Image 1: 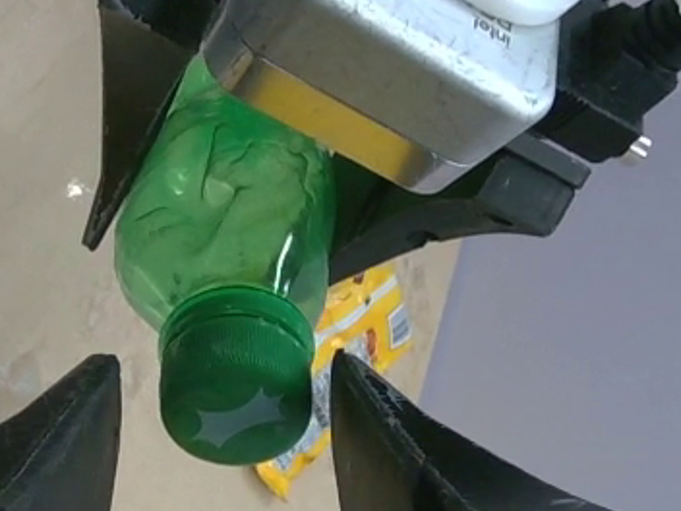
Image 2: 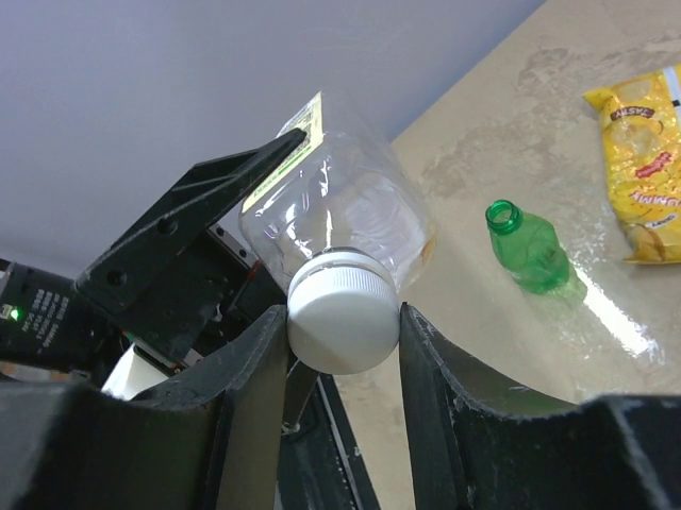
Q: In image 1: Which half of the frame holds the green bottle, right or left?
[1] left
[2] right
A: [1]
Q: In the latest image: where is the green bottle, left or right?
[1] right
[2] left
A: [1]
